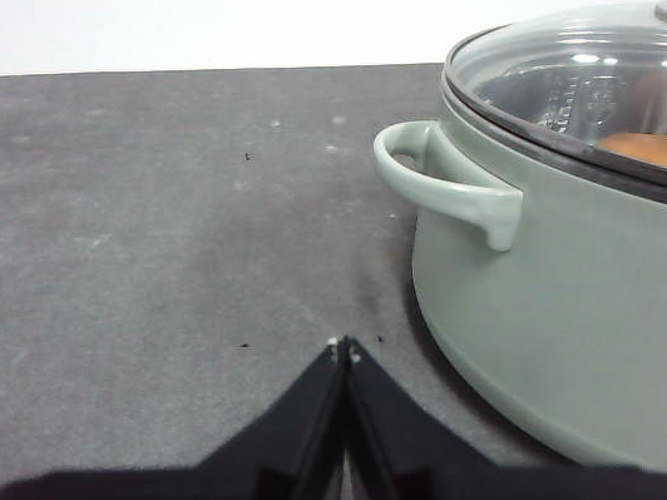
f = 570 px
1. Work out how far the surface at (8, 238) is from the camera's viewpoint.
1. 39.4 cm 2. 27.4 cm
1. 39.4 cm
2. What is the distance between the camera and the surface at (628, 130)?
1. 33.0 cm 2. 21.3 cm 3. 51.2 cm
1. 33.0 cm
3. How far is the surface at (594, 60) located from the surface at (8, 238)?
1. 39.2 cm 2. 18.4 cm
1. 39.2 cm
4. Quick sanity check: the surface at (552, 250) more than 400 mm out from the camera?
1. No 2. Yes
1. No
